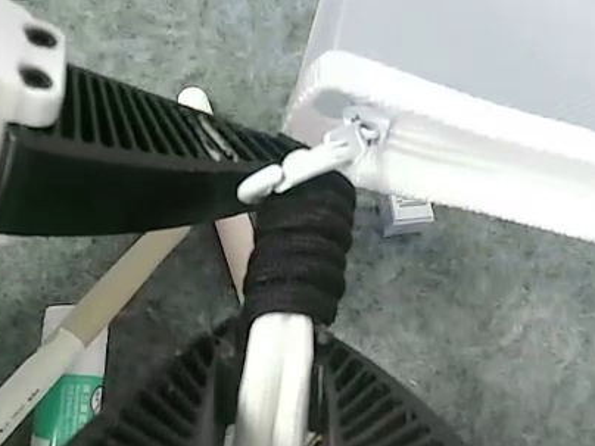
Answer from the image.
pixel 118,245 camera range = 237 mm
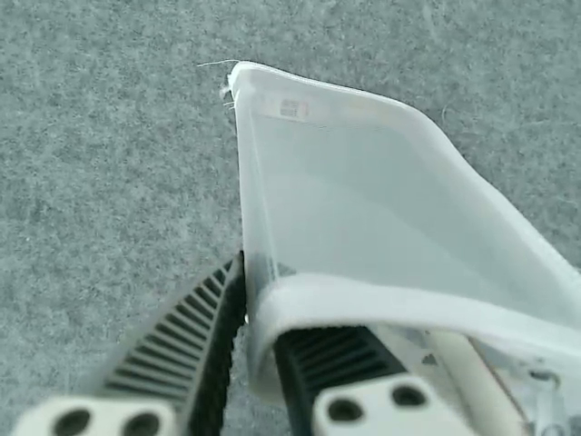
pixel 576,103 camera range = 294 mm
